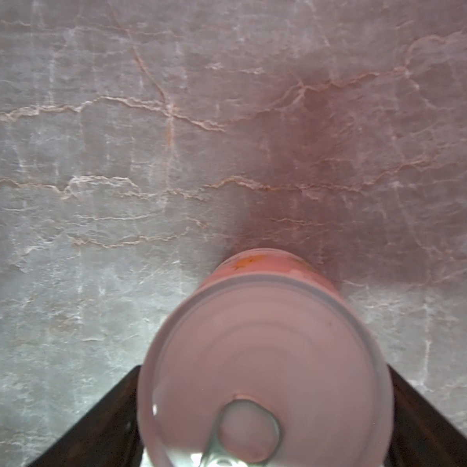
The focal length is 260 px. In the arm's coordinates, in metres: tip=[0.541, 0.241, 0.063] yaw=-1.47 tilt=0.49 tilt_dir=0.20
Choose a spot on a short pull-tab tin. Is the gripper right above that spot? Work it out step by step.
Short pull-tab tin: at (247, 433)
Spot straight below the gripper: (258, 381)
Offset right in the image ≈ -0.002 m
Offset up in the image ≈ -0.003 m
Image right, in the arm's axes = (cos(yaw), sin(yaw)) = (cos(-1.47), sin(-1.47)) = (0.101, -0.995)
Image up, in the arm's axes = (-sin(yaw), cos(yaw)) = (0.995, 0.101)
Move = offset right * image right + offset up * image up = -0.002 * (0.101, -0.995) + (-0.003) * (0.995, 0.101) = (-0.003, 0.002) m
New position = tip + move = (0.541, 0.241) + (-0.003, 0.002) = (0.538, 0.243) m
Distance to move = sqrt((-0.003)^2 + 0.002^2) = 0.004 m
Lined up (within 0.02 m)? 0.004 < 0.02, so yes
